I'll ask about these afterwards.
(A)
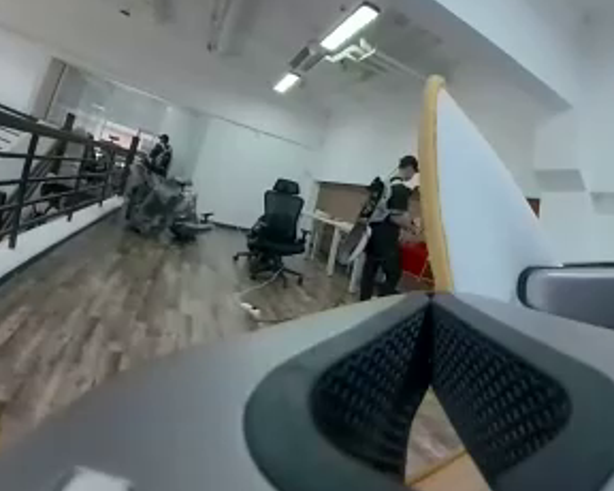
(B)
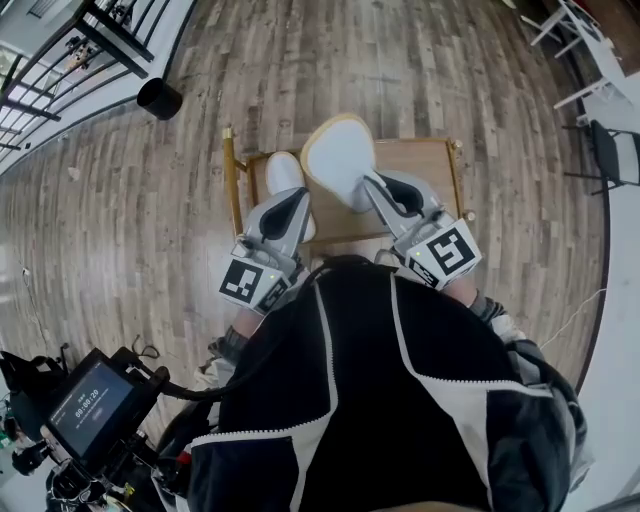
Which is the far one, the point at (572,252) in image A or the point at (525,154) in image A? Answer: point at (525,154) in image A
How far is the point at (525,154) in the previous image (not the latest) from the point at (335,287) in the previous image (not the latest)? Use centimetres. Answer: 274
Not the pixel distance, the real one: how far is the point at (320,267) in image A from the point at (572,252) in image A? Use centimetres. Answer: 362
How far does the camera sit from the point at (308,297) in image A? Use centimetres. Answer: 363
